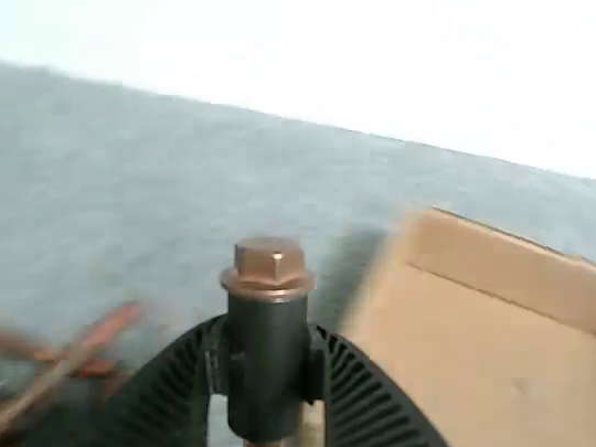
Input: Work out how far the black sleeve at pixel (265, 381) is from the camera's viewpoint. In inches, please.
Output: about 4.4 in
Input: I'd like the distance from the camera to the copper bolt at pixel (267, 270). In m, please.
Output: about 0.110 m
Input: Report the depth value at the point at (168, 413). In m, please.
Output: about 0.087 m
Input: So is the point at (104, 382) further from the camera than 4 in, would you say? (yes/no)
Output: yes
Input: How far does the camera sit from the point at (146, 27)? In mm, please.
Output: about 415 mm
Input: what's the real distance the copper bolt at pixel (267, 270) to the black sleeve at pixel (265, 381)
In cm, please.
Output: about 2.5 cm
